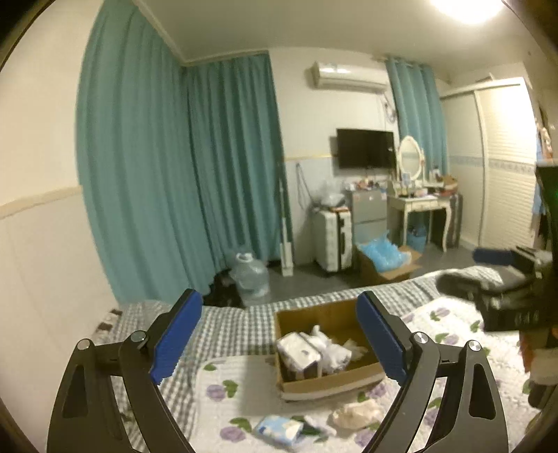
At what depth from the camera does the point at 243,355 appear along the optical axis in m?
0.392

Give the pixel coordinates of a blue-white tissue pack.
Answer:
(277,428)

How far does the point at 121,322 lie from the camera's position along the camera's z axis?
0.521 m

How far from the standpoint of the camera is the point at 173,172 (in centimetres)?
136.9

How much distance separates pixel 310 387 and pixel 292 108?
2067 mm

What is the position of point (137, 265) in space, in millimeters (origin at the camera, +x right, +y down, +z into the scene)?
(-652, 156, 831)

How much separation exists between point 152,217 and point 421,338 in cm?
121.4

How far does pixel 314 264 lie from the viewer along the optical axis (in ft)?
7.647

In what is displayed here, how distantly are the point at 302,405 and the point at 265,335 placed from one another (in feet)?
0.650

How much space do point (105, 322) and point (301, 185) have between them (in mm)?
1899

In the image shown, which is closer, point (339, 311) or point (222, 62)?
point (339, 311)

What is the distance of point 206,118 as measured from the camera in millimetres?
1732

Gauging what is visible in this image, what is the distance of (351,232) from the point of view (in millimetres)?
1909

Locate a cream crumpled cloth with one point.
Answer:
(357,413)

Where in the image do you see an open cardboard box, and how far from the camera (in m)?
[349,382], 0.272 m

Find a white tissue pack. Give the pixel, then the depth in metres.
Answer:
(300, 350), 0.319 metres

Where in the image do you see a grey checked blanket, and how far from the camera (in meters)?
(244, 319), 0.521 meters

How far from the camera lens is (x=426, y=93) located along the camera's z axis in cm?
168.5

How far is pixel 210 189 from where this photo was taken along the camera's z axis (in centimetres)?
193.6

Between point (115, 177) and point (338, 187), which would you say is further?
point (338, 187)

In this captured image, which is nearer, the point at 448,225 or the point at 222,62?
the point at 222,62

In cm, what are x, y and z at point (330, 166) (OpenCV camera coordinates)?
(50.8, -63.7, 198.2)
